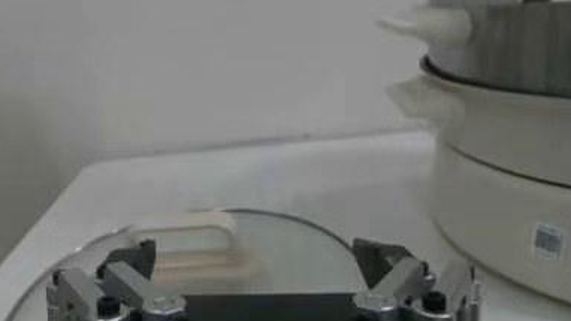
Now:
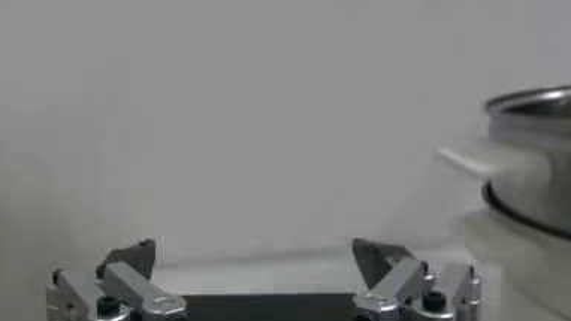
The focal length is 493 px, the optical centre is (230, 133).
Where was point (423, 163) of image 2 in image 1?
[381, 53]
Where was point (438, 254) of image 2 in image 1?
[392, 139]
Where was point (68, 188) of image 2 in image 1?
[36, 83]
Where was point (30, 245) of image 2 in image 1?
[4, 140]
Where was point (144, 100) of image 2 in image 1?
out of view
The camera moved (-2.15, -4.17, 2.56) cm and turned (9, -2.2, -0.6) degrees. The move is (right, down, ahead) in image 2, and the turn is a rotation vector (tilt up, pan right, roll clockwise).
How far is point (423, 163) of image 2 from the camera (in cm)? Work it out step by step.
Match in image 1: (381, 53)
Lens distortion: small
Corrected for the turn = (381, 53) rotated by (-9, 2.2, 0.6) degrees = (400, 132)
Parallax in y = 132 - 163 = -31 px
Pixels from centre = 132 - 133 = -1 px
Depth = (focal length * move down - pixels from centre * move ahead) / parallax = (493 * (-4.17) - (-1) * 2.56) / (-31) = (-2055.81 - (-2.56)) / (-31) = -2053.25 / (-31) = 66.2 cm
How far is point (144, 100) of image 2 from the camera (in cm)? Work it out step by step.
Match in image 1: out of view, so can't triangulate
Depth by eye: about 67.3 cm
